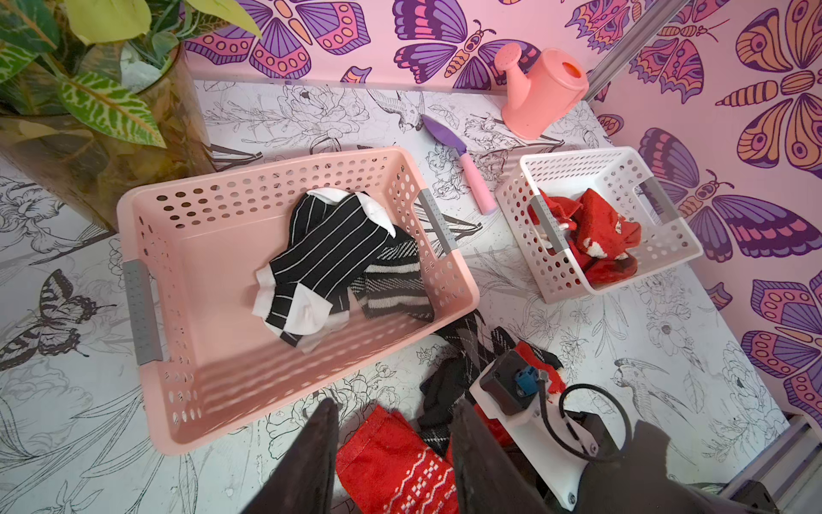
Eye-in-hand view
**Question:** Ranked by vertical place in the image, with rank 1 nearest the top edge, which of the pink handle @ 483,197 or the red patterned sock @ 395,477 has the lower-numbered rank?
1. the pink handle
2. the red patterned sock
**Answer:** 1.

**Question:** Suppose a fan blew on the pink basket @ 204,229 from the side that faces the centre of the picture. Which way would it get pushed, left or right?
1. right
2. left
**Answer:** 2.

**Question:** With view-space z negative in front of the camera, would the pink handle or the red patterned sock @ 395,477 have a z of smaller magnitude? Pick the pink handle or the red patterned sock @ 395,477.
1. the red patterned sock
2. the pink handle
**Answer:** 1.

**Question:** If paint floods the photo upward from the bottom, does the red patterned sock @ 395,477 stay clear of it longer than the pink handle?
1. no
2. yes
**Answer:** 1.

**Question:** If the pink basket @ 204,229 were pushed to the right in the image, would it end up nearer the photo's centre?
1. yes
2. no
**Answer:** 1.

